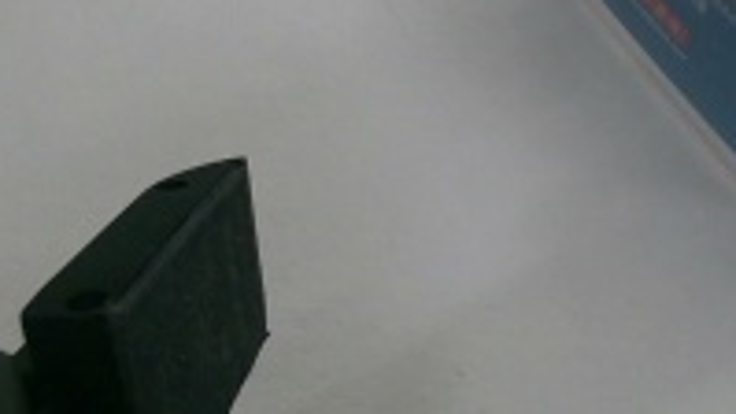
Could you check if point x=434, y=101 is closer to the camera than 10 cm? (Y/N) N
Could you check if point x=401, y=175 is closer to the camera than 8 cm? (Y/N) N
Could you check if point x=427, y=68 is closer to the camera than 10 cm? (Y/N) N
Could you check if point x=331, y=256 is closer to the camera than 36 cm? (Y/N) Y
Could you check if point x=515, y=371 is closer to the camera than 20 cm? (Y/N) Y
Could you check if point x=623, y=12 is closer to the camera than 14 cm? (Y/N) N
